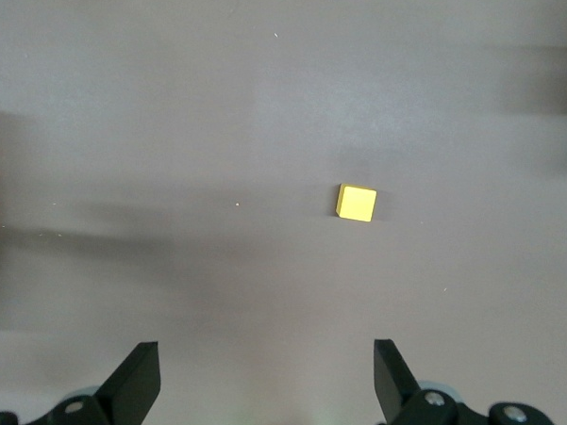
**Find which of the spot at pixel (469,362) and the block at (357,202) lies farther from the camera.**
the spot at pixel (469,362)

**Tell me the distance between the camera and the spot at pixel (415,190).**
~601 millimeters

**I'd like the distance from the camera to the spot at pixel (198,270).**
~641 millimeters

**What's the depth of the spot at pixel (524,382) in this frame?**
~661 millimeters

